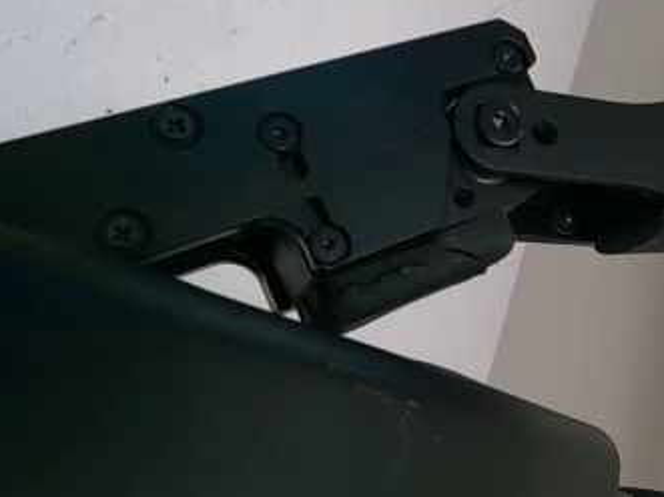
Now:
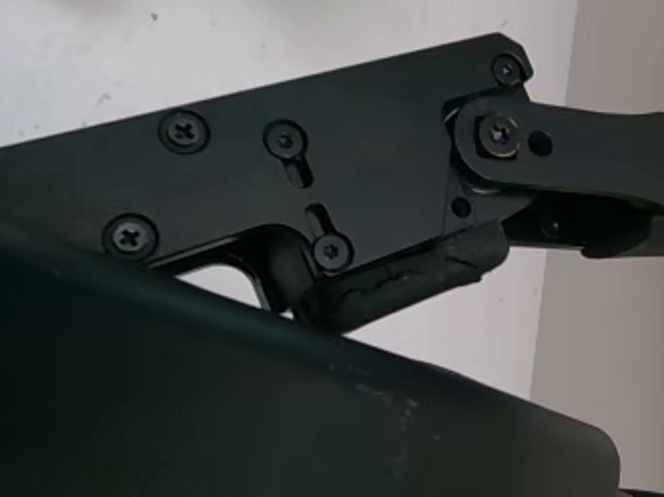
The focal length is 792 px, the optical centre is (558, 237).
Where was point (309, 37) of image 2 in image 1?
out of view
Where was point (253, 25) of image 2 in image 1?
out of view
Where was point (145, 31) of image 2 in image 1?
out of view
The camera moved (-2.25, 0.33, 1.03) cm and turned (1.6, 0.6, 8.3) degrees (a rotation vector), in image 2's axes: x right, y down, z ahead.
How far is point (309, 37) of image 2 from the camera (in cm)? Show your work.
Same point in image 1: out of view, so can't triangulate
Depth by eye ≈ 45.4 cm
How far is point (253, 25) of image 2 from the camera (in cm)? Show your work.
Same point in image 1: out of view, so can't triangulate
Depth by eye ≈ 40.7 cm
